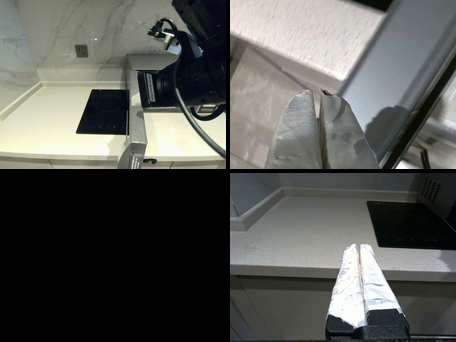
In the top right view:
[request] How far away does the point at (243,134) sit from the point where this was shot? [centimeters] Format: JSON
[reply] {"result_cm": 142}
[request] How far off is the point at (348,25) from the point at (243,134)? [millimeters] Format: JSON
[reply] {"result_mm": 1083}
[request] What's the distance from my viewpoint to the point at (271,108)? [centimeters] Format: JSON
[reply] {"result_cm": 141}
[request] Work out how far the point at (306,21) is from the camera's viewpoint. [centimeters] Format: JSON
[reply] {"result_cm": 48}
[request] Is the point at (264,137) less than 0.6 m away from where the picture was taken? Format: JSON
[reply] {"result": false}
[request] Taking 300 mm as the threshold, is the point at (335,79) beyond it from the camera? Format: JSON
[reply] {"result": true}
